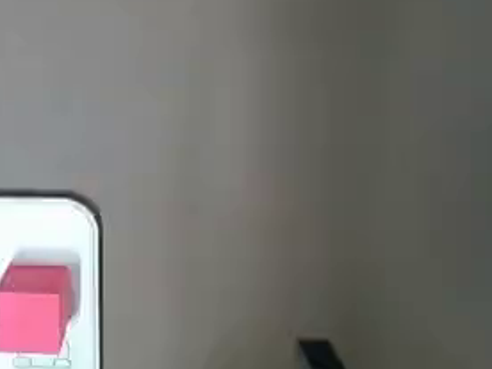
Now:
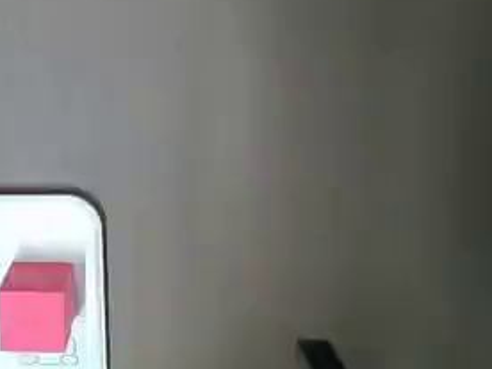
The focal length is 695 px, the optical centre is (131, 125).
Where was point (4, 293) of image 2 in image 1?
[1, 294]
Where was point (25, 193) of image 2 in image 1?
[24, 195]
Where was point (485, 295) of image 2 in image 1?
[474, 304]
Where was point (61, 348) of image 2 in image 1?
[55, 350]
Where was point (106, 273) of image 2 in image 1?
[101, 276]
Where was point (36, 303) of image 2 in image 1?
[32, 305]
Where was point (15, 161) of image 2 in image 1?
[14, 163]
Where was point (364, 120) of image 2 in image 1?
[357, 130]
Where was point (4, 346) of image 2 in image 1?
out of view
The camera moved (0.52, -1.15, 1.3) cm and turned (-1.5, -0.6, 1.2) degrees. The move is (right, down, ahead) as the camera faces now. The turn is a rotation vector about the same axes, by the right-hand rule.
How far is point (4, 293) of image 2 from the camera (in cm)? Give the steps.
Same point in image 1: (1, 294)
Lens distortion: small
Without the rotation = (1, 294) rotated by (1.5, 0.6, -1.2) degrees = (13, 277)
Disparity in y = 277 - 293 = -16 px
Pixels from centre = 277 - 125 = 152 px
Depth = (focal length × move down - pixels from centre × move ahead) / disparity = (695 × (-1.15) - 152 × 1.3) / (-16) = (-799.25 - 197.6) / (-16) = -996.85 / (-16) = 62.3 cm
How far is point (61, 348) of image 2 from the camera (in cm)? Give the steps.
Same point in image 1: (55, 350)
Lens distortion: small
Without the rotation = (55, 350) rotated by (1.5, 0.6, -1.2) degrees = (67, 331)
Disparity in y = 331 - 348 = -17 px
Pixels from centre = 331 - 125 = 206 px
Depth = (focal length × move down - pixels from centre × move ahead) / disparity = (695 × (-1.15) - 206 × 1.3) / (-17) = (-799.25 - 267.8) / (-17) = -1067.05 / (-17) = 62.8 cm
